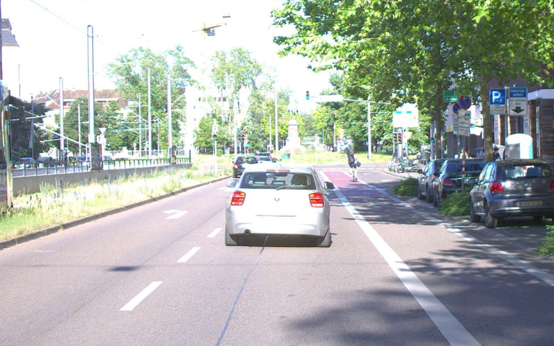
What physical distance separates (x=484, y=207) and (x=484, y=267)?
38.3 feet

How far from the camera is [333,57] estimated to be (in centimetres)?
3241

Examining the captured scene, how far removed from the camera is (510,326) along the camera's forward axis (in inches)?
505

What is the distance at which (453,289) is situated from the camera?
1643 centimetres

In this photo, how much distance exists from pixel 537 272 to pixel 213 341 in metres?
8.72

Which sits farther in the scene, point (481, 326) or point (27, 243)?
point (27, 243)

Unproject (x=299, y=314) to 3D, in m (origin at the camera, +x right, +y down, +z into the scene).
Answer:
(0.22, 1.43, 13.59)

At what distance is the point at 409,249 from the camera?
78.0 feet

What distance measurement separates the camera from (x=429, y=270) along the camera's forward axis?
19.1m

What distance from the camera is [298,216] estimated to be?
21385 mm

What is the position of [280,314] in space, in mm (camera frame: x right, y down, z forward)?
(34, 1423, 13525)

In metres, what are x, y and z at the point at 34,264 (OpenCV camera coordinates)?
(-3.45, 1.30, 19.08)

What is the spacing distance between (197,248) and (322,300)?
8.59 meters

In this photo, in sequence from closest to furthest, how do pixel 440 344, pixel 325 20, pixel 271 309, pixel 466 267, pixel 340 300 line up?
pixel 440 344
pixel 271 309
pixel 340 300
pixel 466 267
pixel 325 20

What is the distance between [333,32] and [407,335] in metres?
23.6

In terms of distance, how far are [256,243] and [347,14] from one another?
15.6 metres

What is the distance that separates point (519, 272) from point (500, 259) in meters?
2.27

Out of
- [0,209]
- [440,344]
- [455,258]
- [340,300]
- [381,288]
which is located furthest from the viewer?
[0,209]

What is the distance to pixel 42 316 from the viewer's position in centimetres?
1329

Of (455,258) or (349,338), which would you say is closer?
(349,338)

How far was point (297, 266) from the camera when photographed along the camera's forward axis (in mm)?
19302

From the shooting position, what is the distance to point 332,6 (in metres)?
38.0

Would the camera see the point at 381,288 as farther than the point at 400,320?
Yes
